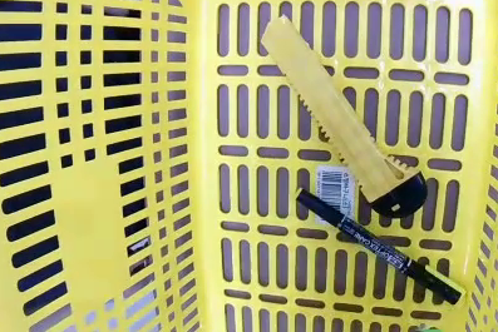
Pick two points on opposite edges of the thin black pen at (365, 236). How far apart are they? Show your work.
Real size ~ 12.6 cm
Edge pixels: (300, 193), (458, 299)
Size in pixels = sqrt((458 - 300)**2 + (299 - 193)**2) = 190 px
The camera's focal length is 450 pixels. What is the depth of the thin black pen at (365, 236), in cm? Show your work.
Depth = focal length * real size / size in pixels = 450 * 12.6 / 190 = 29.8 cm
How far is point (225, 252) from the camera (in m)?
0.322
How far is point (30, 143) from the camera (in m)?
0.167
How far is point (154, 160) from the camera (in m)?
0.257
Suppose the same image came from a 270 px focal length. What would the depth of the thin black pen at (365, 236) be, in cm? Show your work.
Depth = focal length * real size / size in pixels = 270 * 12.6 / 190 = 17.9 cm
